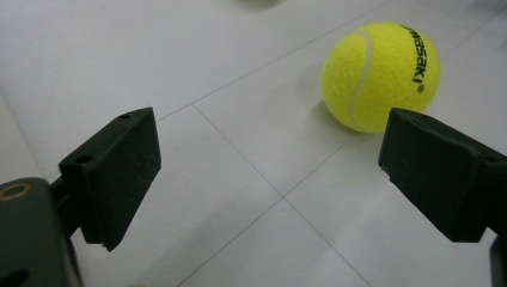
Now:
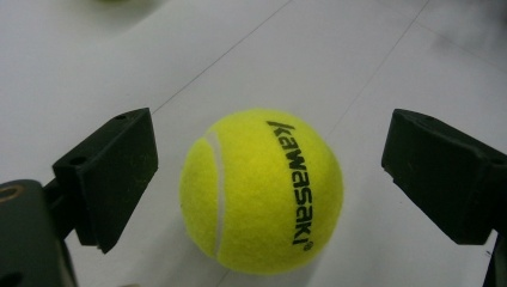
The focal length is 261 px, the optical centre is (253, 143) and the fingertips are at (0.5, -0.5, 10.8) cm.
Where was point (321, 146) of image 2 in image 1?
[434, 50]
